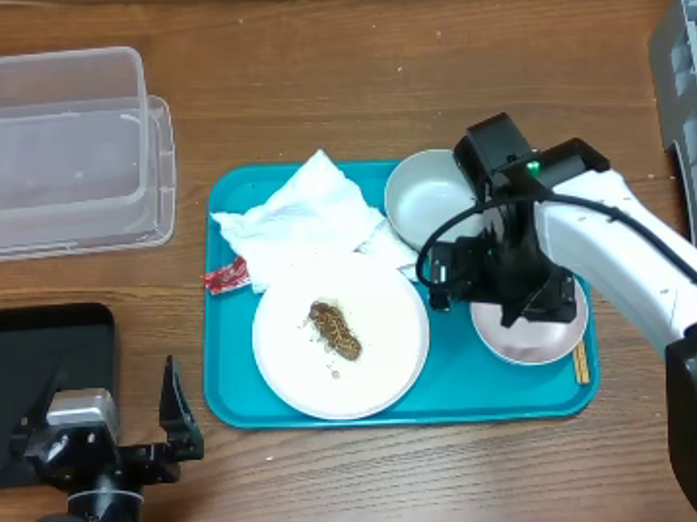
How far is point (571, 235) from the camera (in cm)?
60.6
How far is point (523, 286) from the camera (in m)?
0.78
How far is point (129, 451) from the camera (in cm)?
69.9
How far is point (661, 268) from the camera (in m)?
0.54
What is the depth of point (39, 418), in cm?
72.2
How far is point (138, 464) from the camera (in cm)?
70.2
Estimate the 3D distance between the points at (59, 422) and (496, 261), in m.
0.40
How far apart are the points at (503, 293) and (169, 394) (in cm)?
30.5
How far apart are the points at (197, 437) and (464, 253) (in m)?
0.29
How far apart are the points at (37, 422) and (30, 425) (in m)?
0.007
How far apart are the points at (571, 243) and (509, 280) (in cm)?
16.4
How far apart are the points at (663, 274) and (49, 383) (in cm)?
50.3
